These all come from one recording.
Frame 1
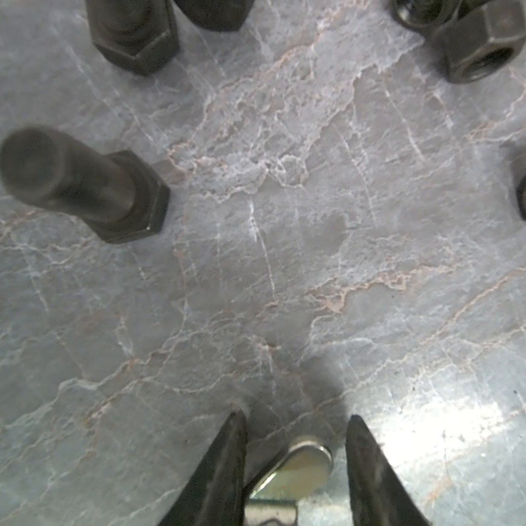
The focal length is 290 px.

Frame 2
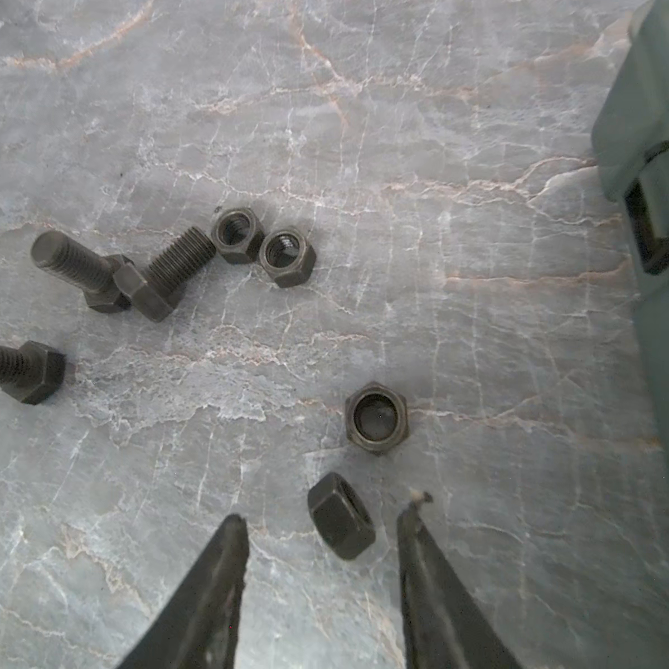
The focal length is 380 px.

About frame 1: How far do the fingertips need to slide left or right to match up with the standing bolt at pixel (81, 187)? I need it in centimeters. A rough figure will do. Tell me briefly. Best guess: 5 cm to the left.
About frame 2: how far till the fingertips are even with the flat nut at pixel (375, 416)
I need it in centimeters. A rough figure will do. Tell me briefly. 4 cm in the pointing direction.
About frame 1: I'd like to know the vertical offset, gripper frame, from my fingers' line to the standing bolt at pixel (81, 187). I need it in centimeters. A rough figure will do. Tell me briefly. Just 7 cm up.
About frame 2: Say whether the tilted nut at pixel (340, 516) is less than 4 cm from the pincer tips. yes
